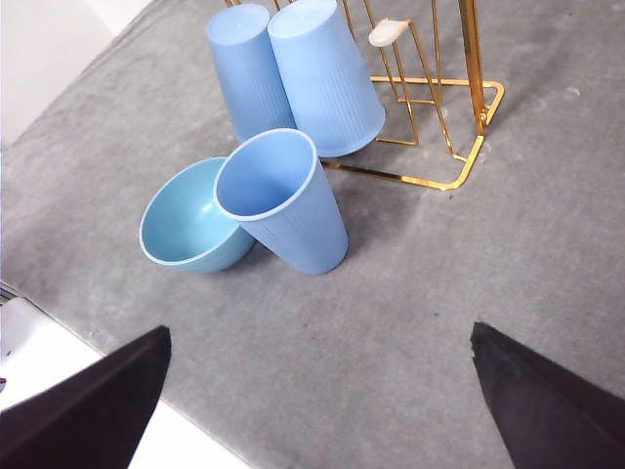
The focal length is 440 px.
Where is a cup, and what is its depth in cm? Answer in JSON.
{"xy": [271, 186], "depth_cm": 36.3}
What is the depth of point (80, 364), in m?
0.430
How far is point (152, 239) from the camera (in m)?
0.417
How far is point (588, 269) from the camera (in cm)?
29.8
